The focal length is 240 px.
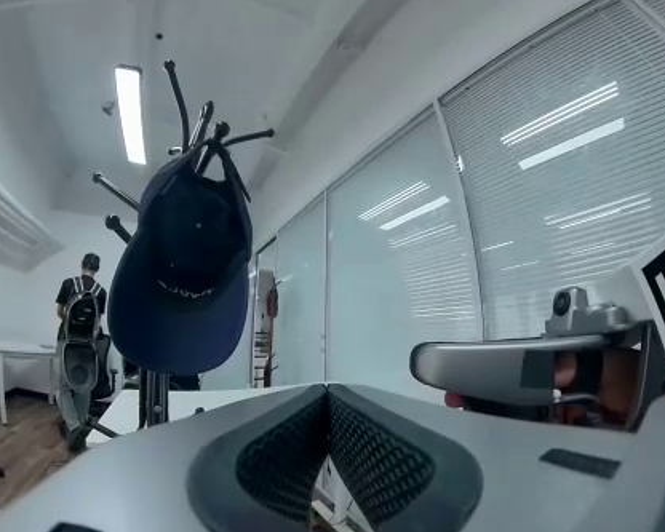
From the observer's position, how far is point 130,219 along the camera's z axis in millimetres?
2759

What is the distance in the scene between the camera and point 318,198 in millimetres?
2108

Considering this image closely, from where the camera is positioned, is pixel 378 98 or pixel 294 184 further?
pixel 294 184

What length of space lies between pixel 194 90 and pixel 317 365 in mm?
2857

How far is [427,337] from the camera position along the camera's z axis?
1.099 m

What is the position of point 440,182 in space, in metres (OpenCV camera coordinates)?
(0.543, -0.419, 1.122)

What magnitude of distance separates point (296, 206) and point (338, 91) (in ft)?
4.009

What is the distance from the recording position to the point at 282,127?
2549 millimetres

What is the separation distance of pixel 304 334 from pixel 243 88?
2.461 m

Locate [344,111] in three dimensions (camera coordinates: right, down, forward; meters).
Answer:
(0.108, -1.370, 1.913)

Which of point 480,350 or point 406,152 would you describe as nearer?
point 480,350

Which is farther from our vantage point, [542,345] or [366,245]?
[366,245]

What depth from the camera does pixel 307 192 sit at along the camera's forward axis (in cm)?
227.2

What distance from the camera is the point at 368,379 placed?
1378mm

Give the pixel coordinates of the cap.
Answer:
(186, 278)

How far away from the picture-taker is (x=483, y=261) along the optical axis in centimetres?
90.7

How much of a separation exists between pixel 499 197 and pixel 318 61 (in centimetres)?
201.1

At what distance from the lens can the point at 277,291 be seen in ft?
8.543
